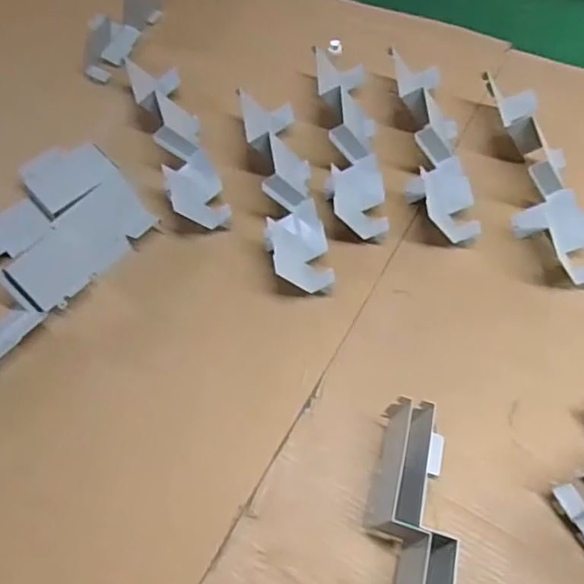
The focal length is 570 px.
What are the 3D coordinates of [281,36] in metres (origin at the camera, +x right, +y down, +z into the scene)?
(-0.018, -0.445, 0.979)

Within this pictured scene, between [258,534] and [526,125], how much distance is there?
1.943 ft

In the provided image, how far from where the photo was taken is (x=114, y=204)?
75.5 cm

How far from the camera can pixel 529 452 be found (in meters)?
0.611

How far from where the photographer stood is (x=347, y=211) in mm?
744

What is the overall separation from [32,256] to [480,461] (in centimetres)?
55.0

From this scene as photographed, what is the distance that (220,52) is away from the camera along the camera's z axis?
37.94 inches

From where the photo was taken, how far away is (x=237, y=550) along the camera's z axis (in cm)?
58.0

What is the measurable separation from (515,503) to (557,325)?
21.6 centimetres

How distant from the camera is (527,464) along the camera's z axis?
0.605 meters

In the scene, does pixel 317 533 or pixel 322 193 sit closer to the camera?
pixel 317 533

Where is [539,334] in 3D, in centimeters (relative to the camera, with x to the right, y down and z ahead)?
(29.0, 5.0, 68.3)

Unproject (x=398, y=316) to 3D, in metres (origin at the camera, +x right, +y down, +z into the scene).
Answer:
(0.129, 0.030, 0.705)

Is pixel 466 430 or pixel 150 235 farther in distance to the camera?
pixel 150 235

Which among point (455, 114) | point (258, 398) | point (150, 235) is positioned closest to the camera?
point (258, 398)

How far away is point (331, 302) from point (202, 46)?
54.9 centimetres

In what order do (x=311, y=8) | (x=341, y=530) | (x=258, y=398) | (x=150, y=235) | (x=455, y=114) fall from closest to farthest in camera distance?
(x=341, y=530) → (x=258, y=398) → (x=150, y=235) → (x=455, y=114) → (x=311, y=8)

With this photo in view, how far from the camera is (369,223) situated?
0.743m

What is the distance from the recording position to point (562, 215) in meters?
0.718

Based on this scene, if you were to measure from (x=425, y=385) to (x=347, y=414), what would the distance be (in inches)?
3.79

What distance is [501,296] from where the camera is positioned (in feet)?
2.350

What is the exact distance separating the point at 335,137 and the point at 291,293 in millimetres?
228
